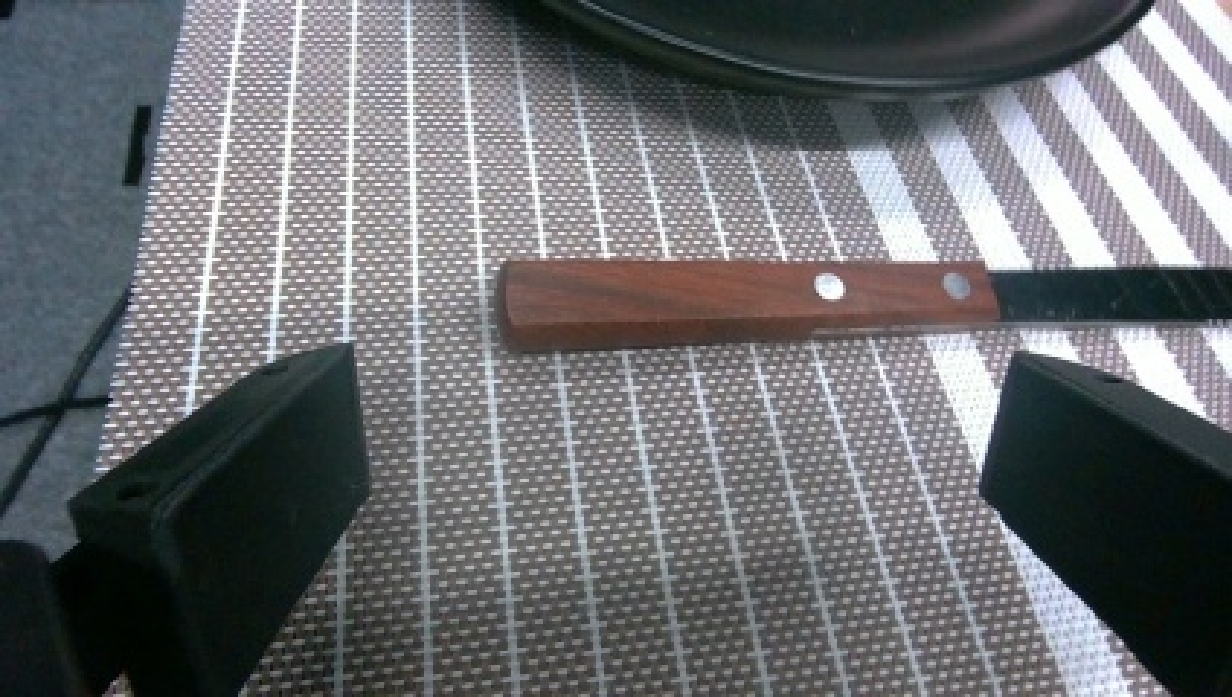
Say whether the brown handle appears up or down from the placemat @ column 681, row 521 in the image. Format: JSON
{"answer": "up"}
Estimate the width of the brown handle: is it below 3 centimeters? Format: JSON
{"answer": true}
